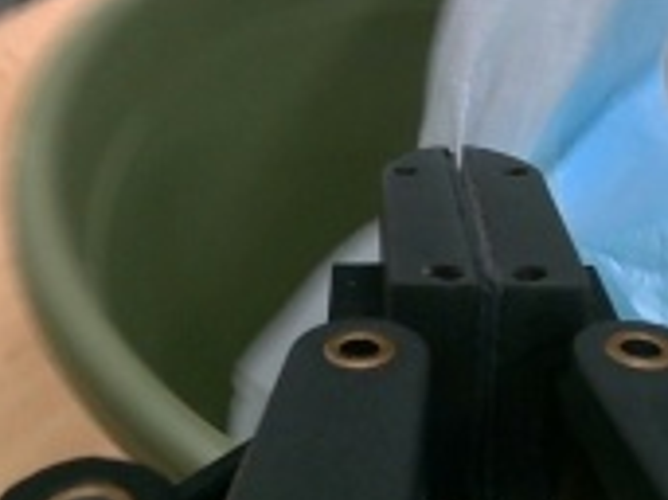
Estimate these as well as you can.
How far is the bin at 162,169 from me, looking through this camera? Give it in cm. 23.1
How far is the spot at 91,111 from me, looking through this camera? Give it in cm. 19.1
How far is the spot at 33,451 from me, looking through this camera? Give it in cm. 34.2
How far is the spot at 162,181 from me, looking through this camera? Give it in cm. 23.1
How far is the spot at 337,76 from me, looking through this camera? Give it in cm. 27.3
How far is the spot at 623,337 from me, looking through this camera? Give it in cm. 7.7
